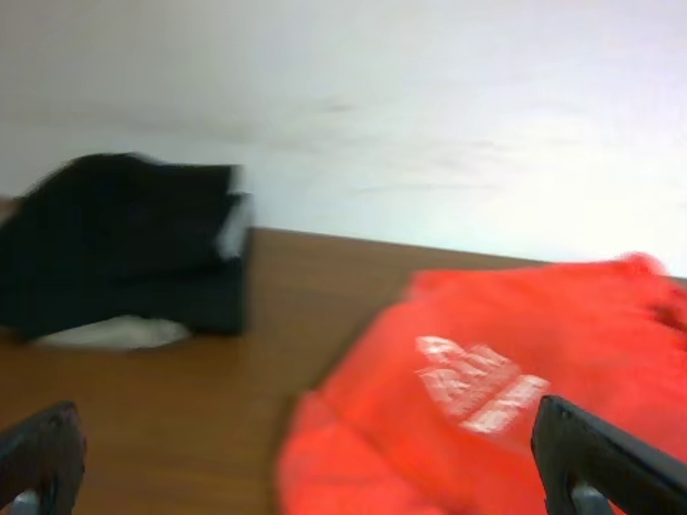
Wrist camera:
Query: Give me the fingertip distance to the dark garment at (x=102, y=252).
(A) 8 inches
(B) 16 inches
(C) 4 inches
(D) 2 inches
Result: B
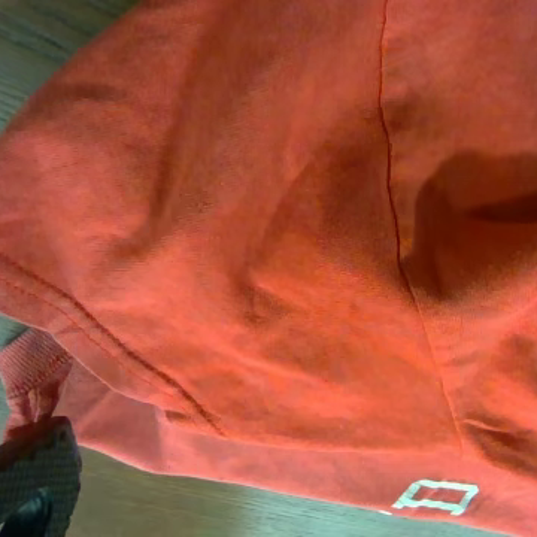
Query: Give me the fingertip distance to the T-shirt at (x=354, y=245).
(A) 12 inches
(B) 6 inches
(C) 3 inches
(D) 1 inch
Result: C
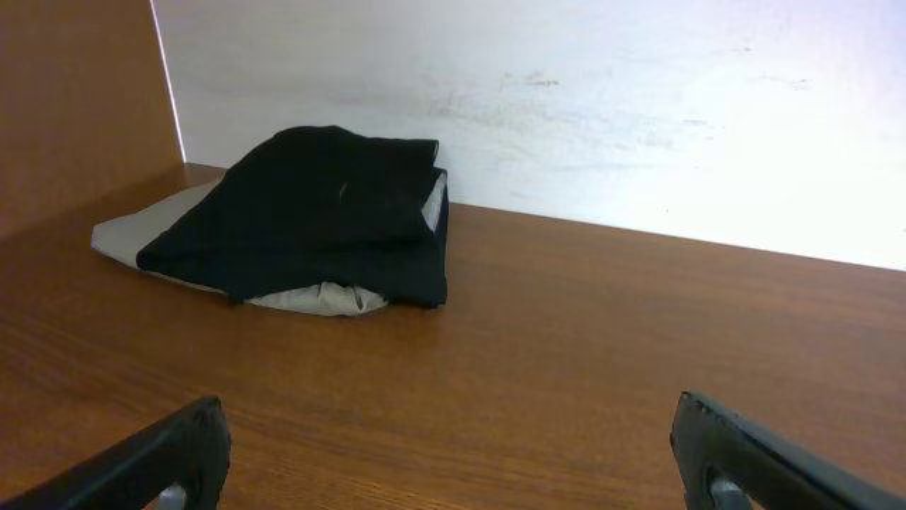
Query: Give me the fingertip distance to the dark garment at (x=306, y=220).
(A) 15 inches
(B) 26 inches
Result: A
